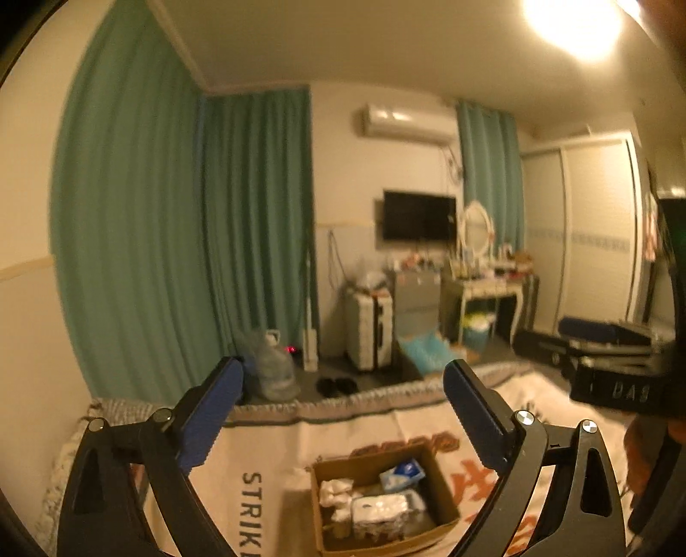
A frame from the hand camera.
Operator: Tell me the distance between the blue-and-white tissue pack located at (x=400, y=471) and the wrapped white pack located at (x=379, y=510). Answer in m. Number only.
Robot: 0.11
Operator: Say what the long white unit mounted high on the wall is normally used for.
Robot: Cooling or heating the room
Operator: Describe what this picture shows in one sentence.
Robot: A gripper's jaws are held over an open cardboard box of white and blue packs on a printed beige cloth, in a room with teal curtains, a wall-mounted screen, a dressing table and a white wardrobe.
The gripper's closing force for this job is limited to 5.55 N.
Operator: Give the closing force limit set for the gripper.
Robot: 5.55 N
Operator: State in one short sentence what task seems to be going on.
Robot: Grippers seem to be picking up or placing packs in a cardboard box.
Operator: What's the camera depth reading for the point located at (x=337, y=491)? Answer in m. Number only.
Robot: 0.35
